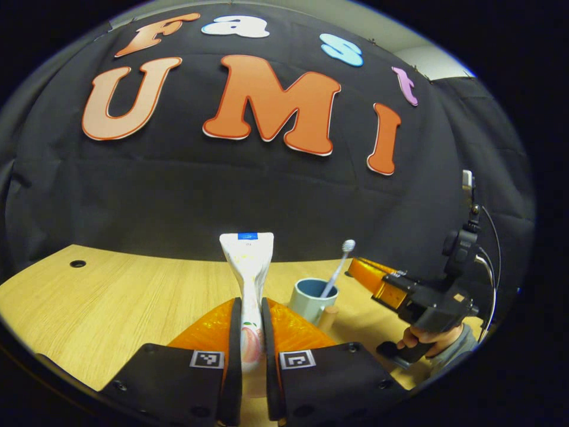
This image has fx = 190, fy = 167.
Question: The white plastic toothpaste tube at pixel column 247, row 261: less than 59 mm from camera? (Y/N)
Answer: N

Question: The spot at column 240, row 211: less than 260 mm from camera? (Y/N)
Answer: N

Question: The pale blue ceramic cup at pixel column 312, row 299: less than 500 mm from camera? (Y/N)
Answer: Y

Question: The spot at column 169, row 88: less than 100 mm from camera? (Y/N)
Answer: N

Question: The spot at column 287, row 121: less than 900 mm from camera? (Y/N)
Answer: Y

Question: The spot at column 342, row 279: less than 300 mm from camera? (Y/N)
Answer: N

